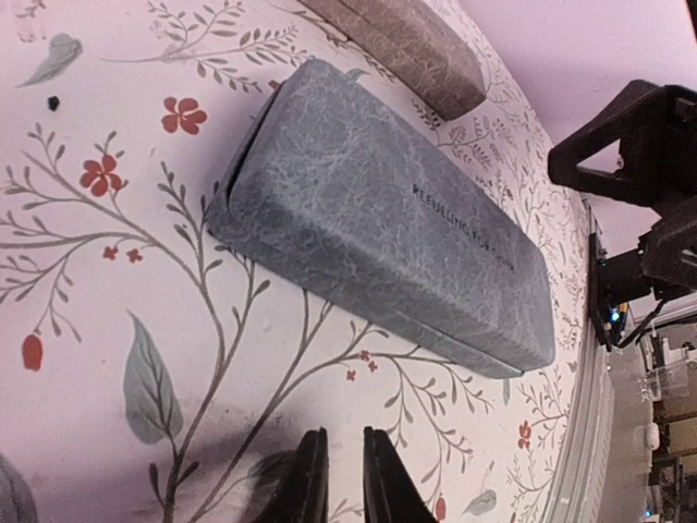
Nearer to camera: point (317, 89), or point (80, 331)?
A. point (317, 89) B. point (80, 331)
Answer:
B
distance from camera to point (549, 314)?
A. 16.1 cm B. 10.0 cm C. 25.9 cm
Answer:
A
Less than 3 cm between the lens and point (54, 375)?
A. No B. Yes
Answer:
A
